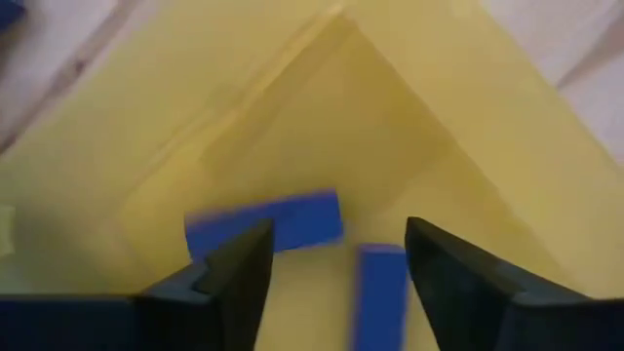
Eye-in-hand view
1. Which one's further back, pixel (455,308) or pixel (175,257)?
Pixel (175,257)
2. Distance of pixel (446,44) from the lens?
165 millimeters
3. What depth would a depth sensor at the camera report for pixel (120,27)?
170 millimeters
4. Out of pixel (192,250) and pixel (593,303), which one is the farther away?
Pixel (192,250)
